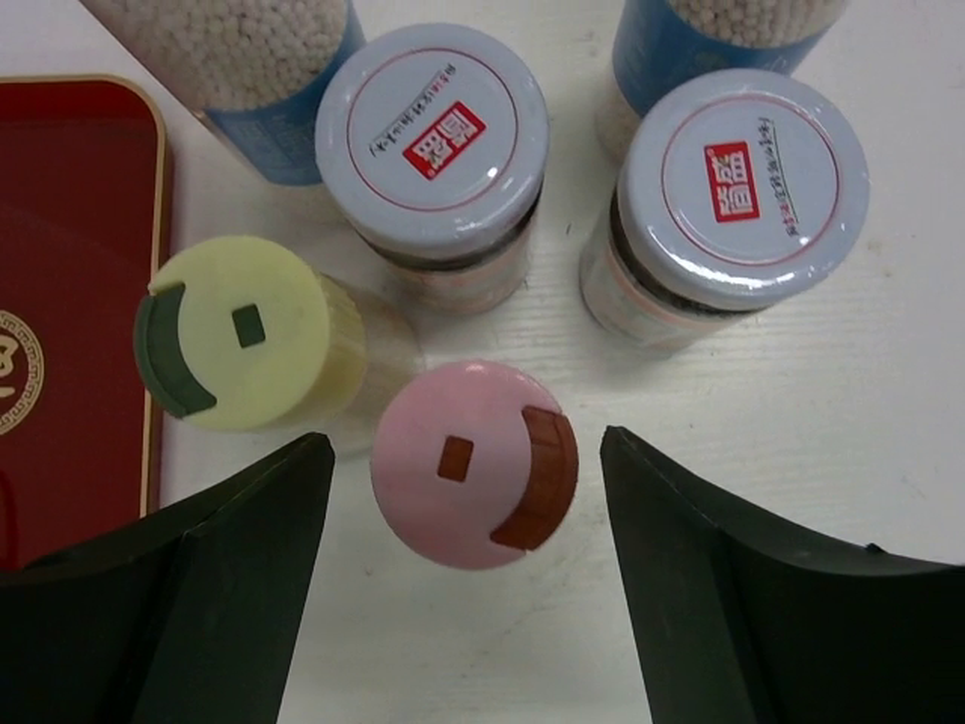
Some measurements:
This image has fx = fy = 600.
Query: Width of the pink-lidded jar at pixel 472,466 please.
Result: 46 mm
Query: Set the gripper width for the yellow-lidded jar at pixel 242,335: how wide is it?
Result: 54 mm
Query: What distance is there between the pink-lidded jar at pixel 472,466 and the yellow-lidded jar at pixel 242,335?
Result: 60 mm
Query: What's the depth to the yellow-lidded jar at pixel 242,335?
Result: 134 mm
